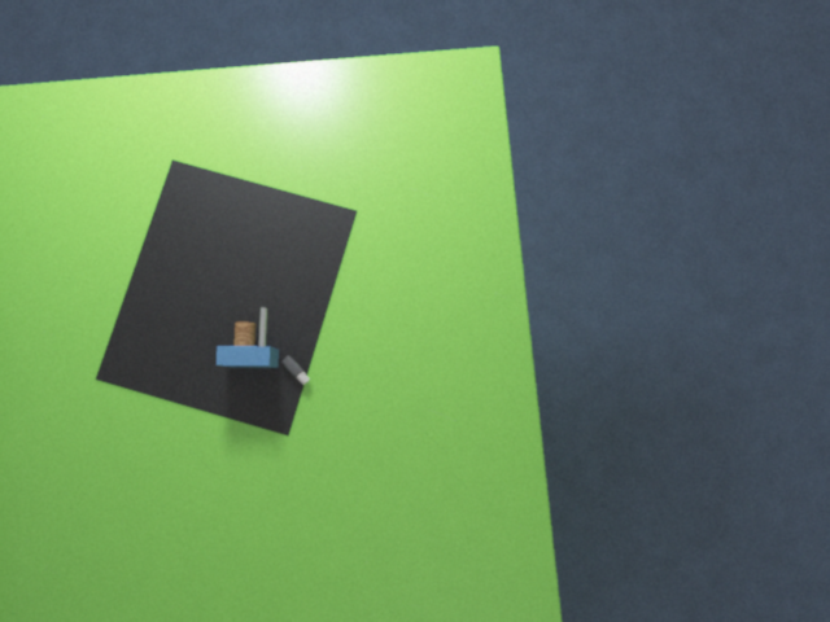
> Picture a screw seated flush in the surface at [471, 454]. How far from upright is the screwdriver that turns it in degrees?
roughly 0 degrees
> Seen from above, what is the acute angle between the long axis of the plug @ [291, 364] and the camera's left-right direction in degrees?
roughly 46 degrees
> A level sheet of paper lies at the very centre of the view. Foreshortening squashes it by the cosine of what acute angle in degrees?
roughly 8 degrees
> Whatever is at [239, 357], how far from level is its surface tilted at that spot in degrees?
roughly 0 degrees
